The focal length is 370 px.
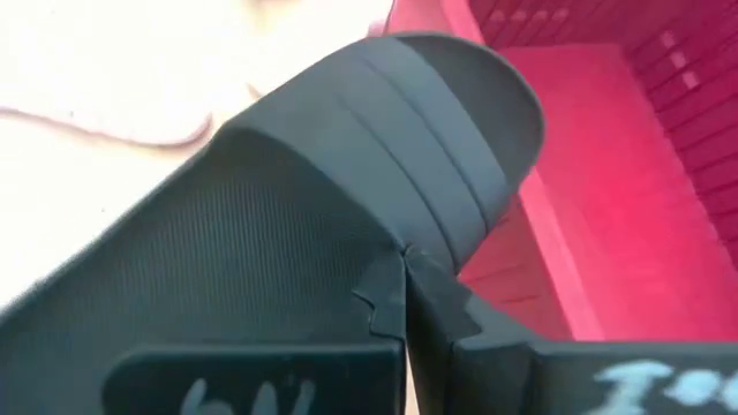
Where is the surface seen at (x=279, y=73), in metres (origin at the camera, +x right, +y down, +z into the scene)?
(-0.097, -0.144, 0.409)

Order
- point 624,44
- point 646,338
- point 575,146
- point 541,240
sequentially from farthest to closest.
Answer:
point 624,44
point 575,146
point 646,338
point 541,240

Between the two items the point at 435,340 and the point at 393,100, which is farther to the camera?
the point at 393,100

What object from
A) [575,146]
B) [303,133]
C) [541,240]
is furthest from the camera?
[575,146]

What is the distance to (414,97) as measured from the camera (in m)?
0.141

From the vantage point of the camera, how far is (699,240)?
0.486 m

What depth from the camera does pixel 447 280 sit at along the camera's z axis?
0.261ft

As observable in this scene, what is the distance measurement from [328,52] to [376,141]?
34.5 centimetres

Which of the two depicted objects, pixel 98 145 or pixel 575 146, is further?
pixel 575 146

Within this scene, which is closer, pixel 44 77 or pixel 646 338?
pixel 44 77

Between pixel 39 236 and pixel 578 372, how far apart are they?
0.417 meters

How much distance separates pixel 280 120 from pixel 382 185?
0.137 feet

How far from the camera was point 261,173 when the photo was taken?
0.134 metres

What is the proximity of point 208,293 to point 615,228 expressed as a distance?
49.9 cm

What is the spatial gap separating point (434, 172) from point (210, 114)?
336 millimetres

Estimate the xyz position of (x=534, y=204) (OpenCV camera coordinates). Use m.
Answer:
(0.095, 0.000, 0.214)

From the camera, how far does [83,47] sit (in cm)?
39.0

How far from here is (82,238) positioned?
0.328 metres

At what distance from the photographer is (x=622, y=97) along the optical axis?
55.3 cm

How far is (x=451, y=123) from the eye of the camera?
5.61 inches

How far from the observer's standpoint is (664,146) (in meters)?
0.533

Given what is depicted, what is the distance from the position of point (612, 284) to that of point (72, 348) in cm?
50.4

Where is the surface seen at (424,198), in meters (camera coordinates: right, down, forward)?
(0.020, -0.002, 0.137)
